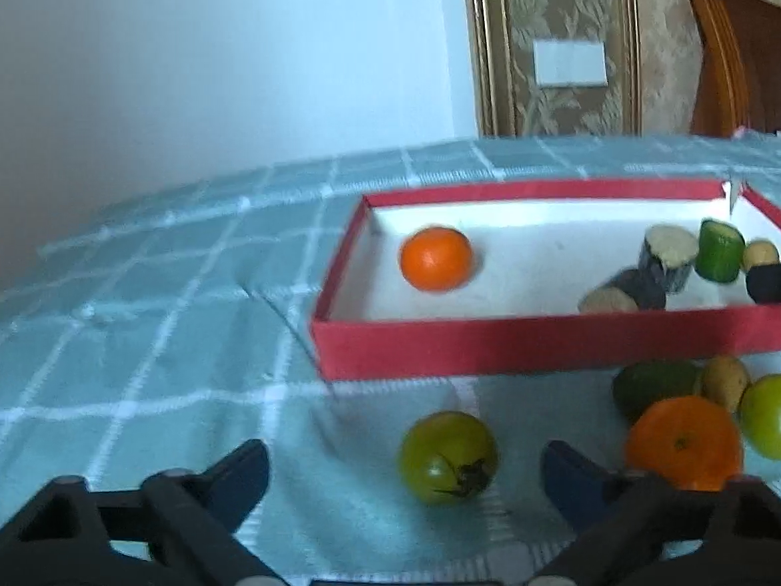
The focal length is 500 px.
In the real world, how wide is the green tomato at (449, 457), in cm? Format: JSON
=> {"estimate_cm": 3.5}
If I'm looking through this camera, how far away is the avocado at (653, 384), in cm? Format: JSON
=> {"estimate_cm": 18.2}
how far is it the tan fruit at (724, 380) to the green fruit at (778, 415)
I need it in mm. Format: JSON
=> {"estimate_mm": 32}
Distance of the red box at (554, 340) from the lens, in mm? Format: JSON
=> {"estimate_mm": 215}
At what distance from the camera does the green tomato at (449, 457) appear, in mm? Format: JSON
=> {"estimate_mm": 158}
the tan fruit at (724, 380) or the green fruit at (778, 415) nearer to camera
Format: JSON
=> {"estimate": "green fruit"}
